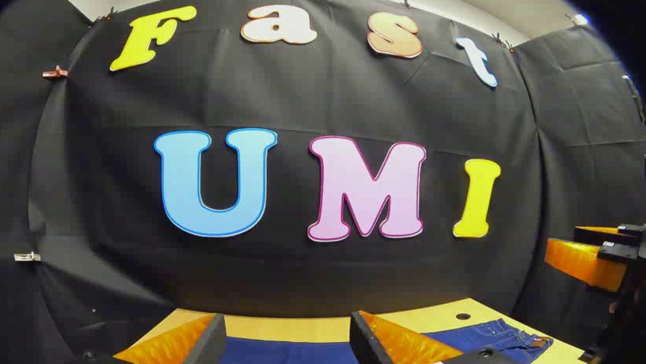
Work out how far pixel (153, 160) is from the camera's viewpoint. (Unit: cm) 53.9 centimetres
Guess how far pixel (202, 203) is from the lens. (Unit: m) 0.550 metres
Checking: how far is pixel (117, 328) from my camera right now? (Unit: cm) 43.9 centimetres
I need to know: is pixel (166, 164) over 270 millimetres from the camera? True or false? True
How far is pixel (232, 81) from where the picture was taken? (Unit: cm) 60.6 centimetres
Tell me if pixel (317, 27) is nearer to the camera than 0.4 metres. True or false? False
